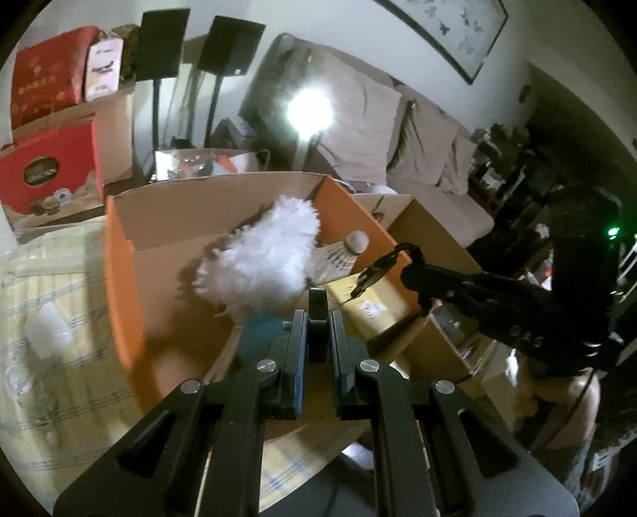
Q1. what is distance between the orange cardboard box seen at [120, 286] and the shuttlecock seen at [342, 255]
Roughly is fine.
A1. 24 cm

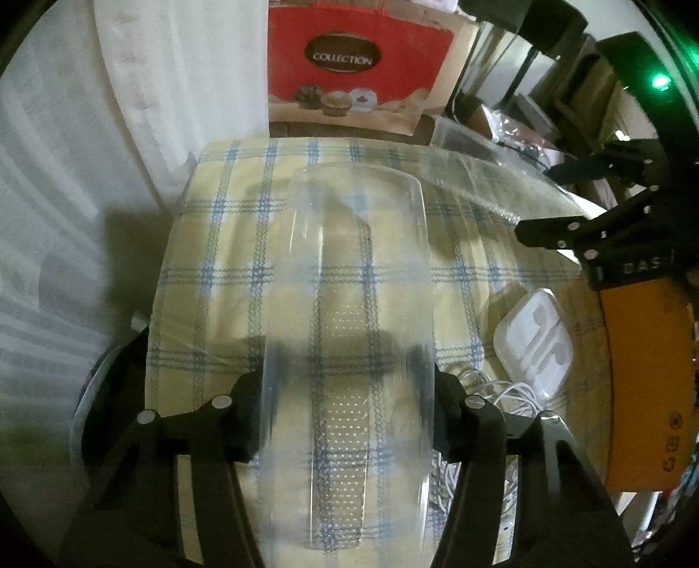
Q2. what is distance between the checked tablecloth seen at [219, 271] and the white curtain seen at [184, 88]
Roughly is fine.
A2. 19 cm

